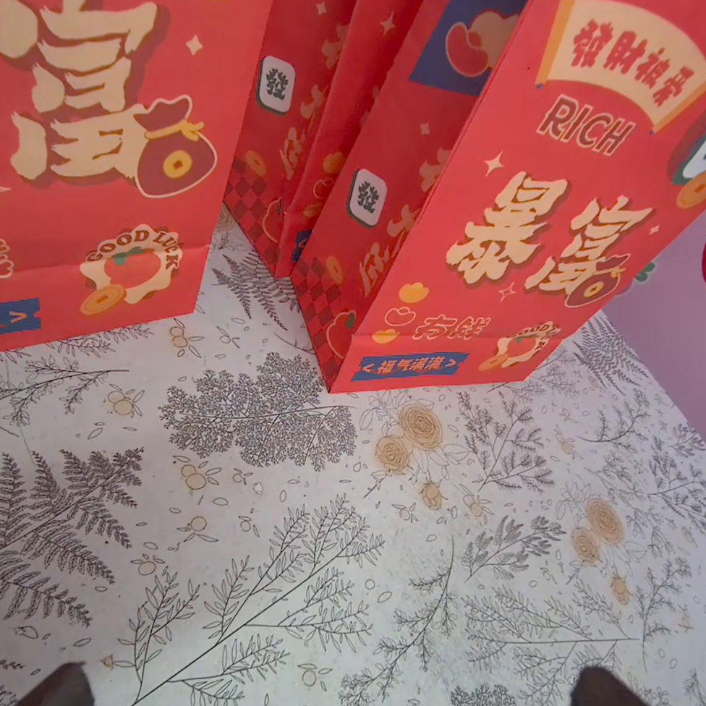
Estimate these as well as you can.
If the image were mistakenly rotated a full 360 degrees, which side of centre would the bag @ (x=501, y=215) land on, right or left?
Right

If a marble started at the bag @ (x=501, y=215) and rolled straight toward the right edge of the photo, would it cross the photo's centre line?
No

